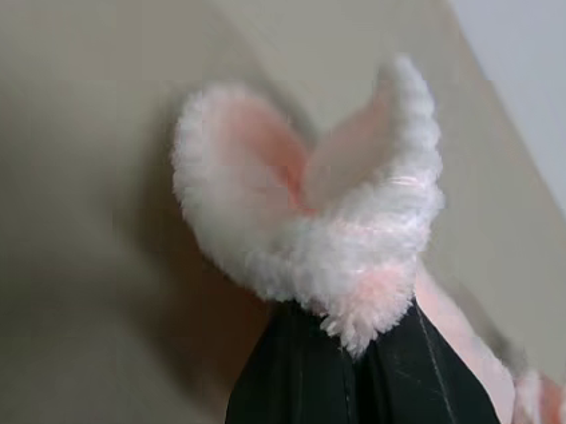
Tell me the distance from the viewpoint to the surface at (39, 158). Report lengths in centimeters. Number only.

9.8

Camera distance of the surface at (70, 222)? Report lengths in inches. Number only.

3.8

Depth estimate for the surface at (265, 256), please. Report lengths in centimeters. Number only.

7.4

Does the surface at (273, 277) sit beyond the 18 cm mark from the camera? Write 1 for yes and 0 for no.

0

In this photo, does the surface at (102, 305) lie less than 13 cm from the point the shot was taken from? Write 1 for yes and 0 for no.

1

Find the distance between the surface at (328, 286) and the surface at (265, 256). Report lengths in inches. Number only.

0.4

